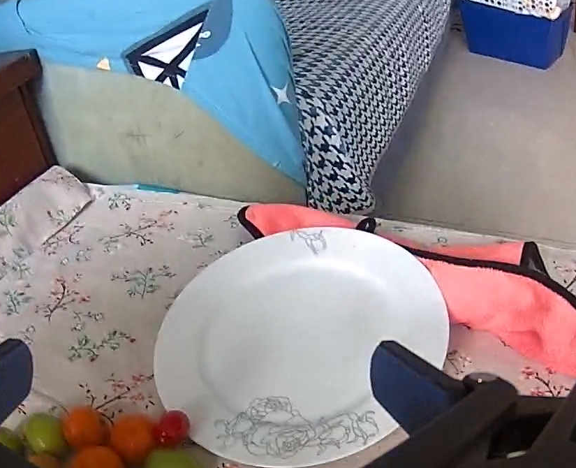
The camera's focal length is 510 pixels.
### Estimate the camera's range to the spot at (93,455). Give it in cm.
27.8cm

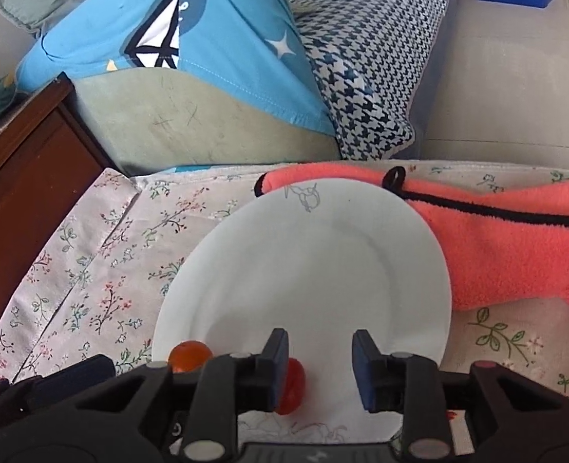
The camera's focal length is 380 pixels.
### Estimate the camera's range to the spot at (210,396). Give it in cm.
7.5cm

